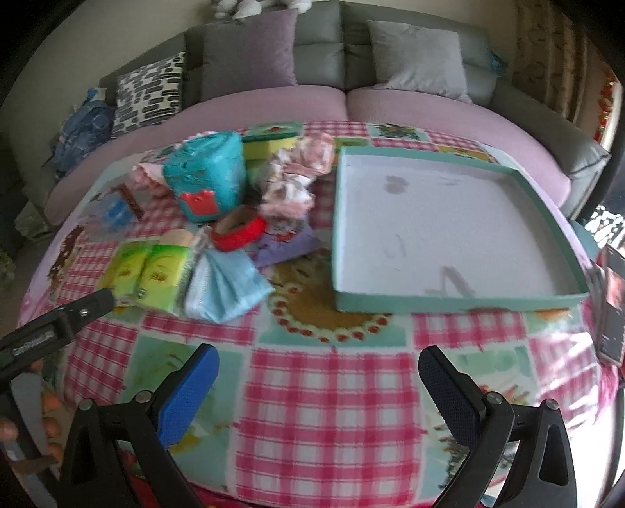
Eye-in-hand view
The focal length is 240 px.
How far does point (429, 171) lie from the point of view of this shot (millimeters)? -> 290mm
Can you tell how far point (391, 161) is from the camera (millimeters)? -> 292mm
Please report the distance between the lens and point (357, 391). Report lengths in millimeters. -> 147mm
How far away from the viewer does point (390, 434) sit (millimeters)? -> 125mm
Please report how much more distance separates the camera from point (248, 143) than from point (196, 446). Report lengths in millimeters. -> 140mm
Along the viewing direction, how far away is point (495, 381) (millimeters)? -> 136mm
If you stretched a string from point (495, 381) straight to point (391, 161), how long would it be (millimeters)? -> 287mm
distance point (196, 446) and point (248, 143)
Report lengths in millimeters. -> 318mm
